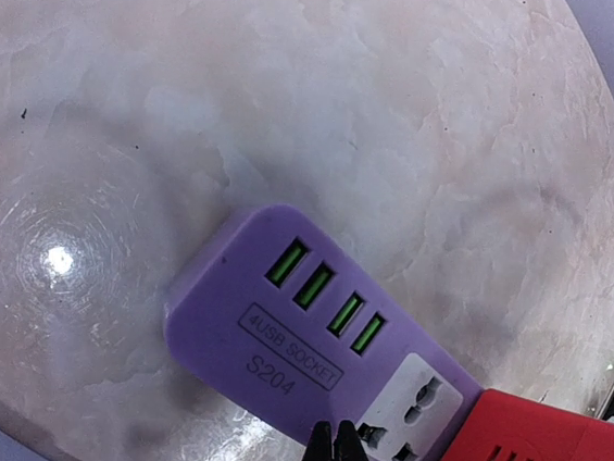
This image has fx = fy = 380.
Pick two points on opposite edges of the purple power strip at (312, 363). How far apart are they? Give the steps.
True span ≈ 4.7 cm
Opposite edges: (269, 423), (373, 280)
Span in the image = √((373 - 269)² + (423 - 280)²) = 177 px
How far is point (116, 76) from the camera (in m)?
0.11
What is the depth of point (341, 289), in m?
0.10
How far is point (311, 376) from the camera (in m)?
0.10
